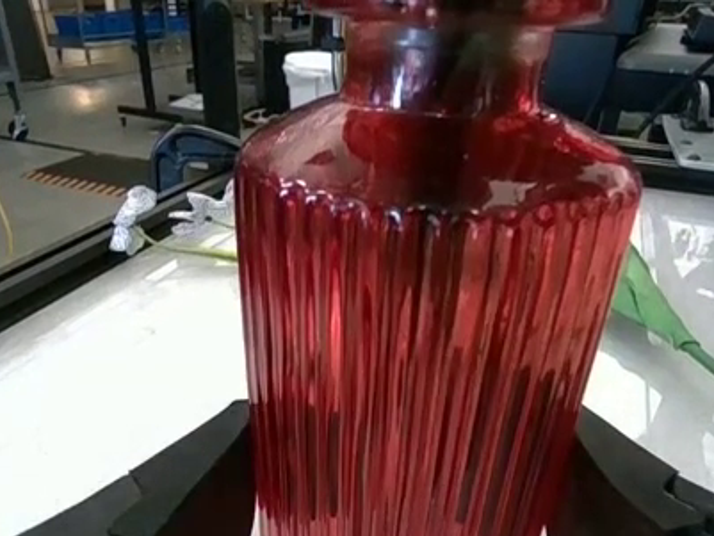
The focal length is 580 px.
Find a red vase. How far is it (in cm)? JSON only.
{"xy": [438, 203], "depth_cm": 6.0}
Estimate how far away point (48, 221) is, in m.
2.50
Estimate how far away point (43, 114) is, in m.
4.03
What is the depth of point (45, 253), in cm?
27.5
